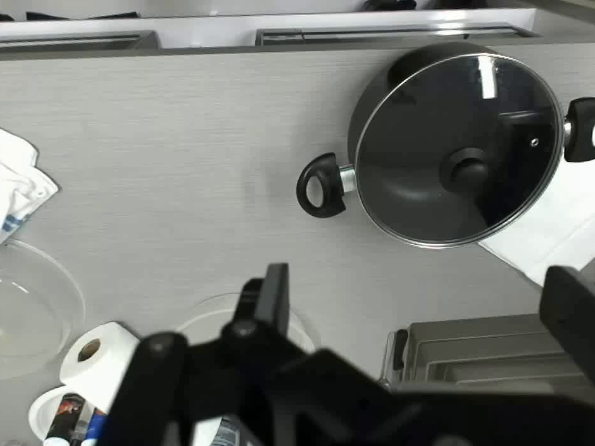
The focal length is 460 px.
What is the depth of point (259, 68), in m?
0.57
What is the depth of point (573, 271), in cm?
14.8
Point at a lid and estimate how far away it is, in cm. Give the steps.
Position in the image: (459, 149)
Opposite edges: (358, 145), (560, 154)
Size in the image = √((560 − 358)² + (154 − 145)²) = 202 px
Real size ≈ 24.1 cm
Depth = focal length × real size / size in the image = 460 × 24.1 / 202 = 54.9 cm
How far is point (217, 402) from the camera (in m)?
0.12
